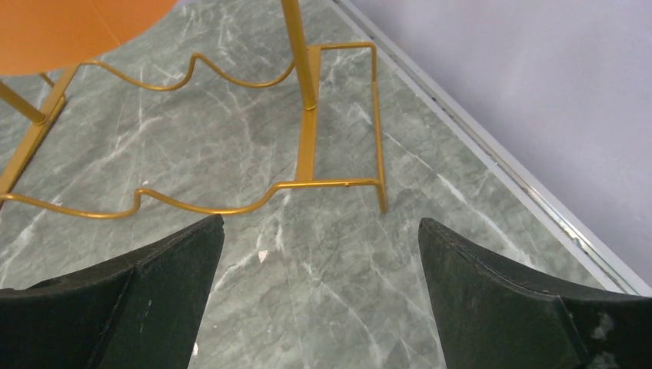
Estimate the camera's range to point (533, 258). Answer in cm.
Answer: 23.6 centimeters
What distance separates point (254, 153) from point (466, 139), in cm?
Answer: 19.1 centimeters
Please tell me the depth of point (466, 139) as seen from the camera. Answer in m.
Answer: 0.296 meters
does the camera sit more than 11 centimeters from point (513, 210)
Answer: yes
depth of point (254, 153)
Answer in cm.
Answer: 30.5 centimeters
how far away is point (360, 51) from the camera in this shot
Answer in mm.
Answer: 371 millimeters
